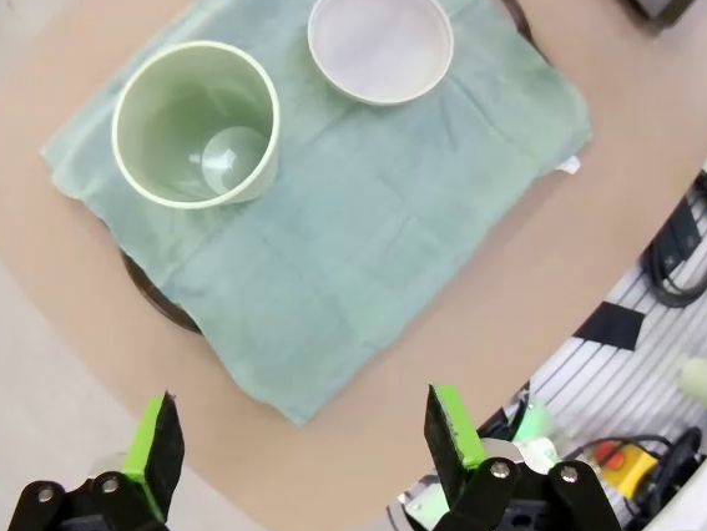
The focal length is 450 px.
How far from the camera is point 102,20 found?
34.2 cm

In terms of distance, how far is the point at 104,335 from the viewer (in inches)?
14.51

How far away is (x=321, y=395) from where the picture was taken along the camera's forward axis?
0.384 m

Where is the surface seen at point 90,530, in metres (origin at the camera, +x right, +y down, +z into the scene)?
(-0.061, 0.062, 0.080)

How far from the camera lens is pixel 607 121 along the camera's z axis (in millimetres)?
410

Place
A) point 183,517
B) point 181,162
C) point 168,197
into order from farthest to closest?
point 183,517, point 181,162, point 168,197

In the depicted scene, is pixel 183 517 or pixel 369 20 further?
pixel 183 517

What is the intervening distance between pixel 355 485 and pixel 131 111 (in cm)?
38.1

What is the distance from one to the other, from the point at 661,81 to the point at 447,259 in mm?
358

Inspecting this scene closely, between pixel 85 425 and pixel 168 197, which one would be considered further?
pixel 85 425

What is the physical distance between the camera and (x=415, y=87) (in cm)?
33.7

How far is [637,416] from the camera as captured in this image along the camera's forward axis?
61.8 cm

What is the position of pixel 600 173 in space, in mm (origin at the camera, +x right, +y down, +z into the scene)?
(255, -95, 414)

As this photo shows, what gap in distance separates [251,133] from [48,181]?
200 mm

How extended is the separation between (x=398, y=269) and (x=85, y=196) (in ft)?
0.895

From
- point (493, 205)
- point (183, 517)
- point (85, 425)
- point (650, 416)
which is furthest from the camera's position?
point (85, 425)

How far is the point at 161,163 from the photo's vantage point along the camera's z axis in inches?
10.92

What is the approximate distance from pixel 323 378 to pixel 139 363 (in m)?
0.171

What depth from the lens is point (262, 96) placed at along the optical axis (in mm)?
247

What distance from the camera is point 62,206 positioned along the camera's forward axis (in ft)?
1.160

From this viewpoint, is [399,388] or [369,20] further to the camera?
[399,388]

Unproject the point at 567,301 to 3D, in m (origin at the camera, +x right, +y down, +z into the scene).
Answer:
(0.216, 0.035, 0.421)

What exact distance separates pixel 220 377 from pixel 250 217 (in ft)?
0.476
